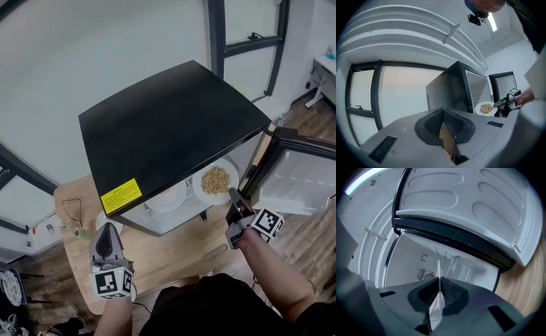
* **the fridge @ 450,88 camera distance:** 148 mm
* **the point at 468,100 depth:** 104 mm
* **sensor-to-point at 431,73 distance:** 1035 mm
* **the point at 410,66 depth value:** 825 mm
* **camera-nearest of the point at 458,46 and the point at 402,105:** the point at 402,105
